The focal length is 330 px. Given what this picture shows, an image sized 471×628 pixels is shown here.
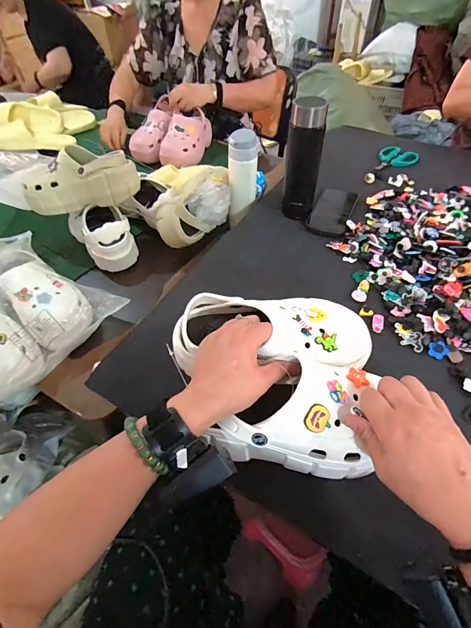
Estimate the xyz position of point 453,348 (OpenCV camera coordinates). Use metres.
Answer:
(0.310, 0.050, 0.465)

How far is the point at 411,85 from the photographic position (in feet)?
6.63

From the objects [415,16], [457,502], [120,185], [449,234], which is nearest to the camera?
[457,502]

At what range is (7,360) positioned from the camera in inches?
20.81

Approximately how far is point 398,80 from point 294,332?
241.6 cm

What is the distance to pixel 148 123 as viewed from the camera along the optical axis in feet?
3.35

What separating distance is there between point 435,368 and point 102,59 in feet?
6.36

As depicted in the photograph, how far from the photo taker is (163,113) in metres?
1.04

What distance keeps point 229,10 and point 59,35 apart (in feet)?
2.94

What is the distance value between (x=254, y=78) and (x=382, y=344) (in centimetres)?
103.6

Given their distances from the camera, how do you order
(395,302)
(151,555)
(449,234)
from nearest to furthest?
(151,555) < (395,302) < (449,234)

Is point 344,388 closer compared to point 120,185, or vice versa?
point 344,388

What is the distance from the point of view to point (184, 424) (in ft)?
0.99

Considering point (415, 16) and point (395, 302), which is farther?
point (415, 16)

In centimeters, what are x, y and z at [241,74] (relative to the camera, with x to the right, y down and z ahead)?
(2.1, -79.7, 109.7)

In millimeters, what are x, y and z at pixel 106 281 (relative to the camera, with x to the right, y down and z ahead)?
(-292, -73, 746)

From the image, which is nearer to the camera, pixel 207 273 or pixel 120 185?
pixel 207 273

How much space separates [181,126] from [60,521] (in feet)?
3.46

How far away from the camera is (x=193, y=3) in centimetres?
105.1

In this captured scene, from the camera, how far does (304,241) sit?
62.8 centimetres

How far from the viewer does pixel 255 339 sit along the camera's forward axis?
34.2 centimetres

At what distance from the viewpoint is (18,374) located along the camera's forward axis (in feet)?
1.73

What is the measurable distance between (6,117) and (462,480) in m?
1.41
